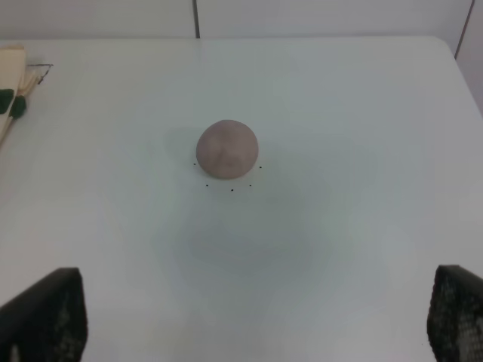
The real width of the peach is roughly 6.6 cm.
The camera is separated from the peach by 47.1 cm.
